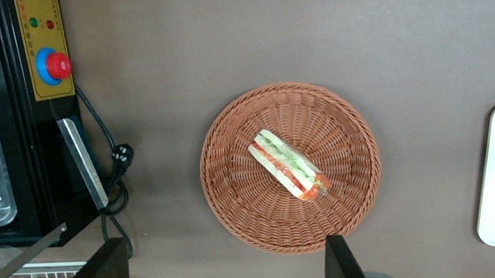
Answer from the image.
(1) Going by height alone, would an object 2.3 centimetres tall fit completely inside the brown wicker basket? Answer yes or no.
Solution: Yes
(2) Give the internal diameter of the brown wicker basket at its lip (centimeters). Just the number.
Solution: 27.3
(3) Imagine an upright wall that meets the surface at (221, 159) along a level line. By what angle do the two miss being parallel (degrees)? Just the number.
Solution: 41
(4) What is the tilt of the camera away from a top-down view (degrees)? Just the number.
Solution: 15
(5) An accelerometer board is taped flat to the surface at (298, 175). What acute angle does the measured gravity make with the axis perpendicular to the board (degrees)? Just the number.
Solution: 47
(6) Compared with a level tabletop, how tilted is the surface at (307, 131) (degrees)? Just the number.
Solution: 1
